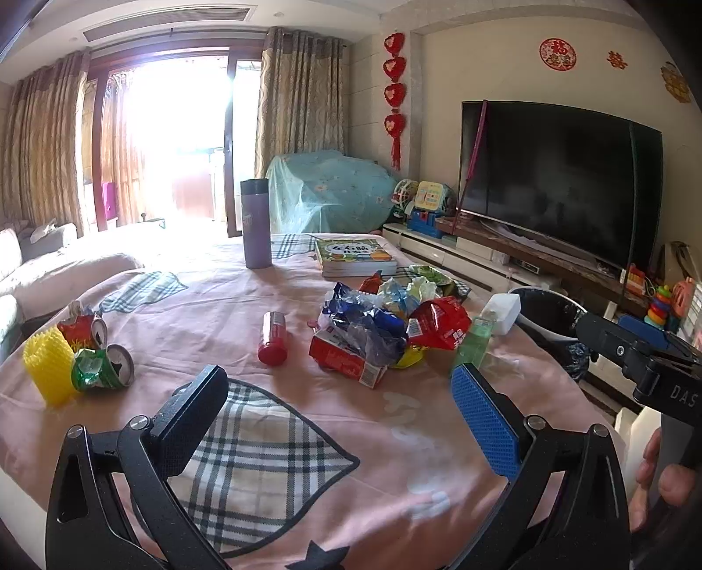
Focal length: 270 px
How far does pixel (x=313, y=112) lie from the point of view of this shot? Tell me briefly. About 2.26 m.
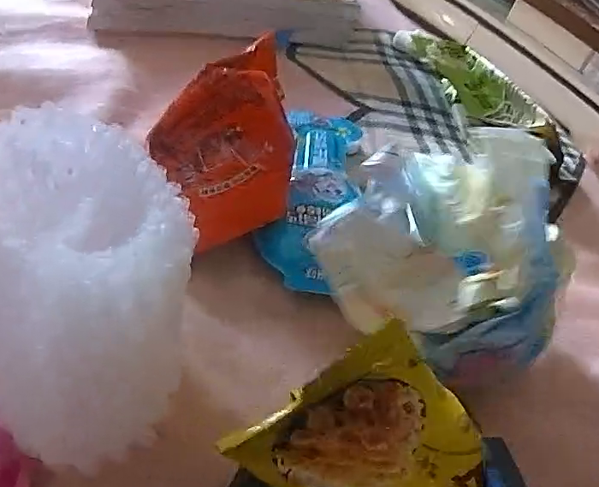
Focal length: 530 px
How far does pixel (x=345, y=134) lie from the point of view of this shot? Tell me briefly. About 0.23 m.
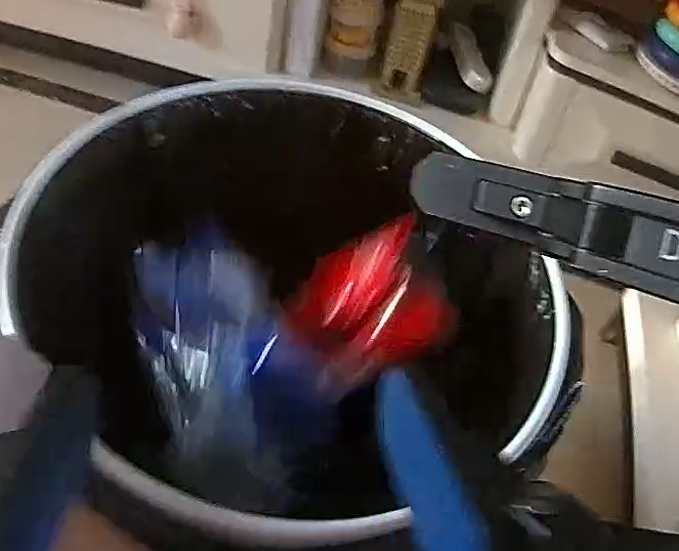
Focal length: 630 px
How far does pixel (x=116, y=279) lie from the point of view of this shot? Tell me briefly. About 0.26 m.
